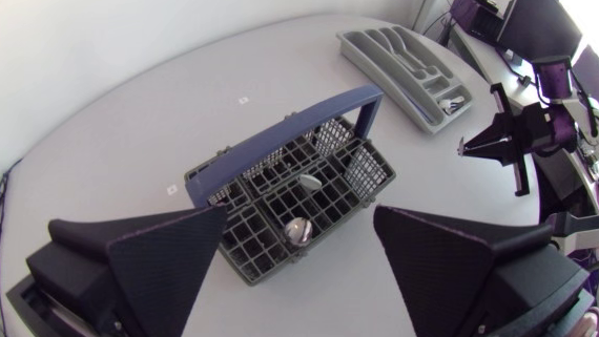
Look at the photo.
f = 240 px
Of the spot at x=152, y=91 and the spot at x=365, y=203, the more distant from the viewpoint is the spot at x=152, y=91.
The camera sees the spot at x=280, y=203 at a depth of 25 centimetres.
The real-world distance between the spot at x=392, y=199 and the spot at x=152, y=91 is approximately 57 centimetres.
The segment joining the spot at x=158, y=164 and the spot at x=280, y=203 has a length of 28 centimetres.
The range from the camera to the spot at x=158, y=164 is 39 centimetres.
The camera is separated from the spot at x=239, y=65 by 53 centimetres.
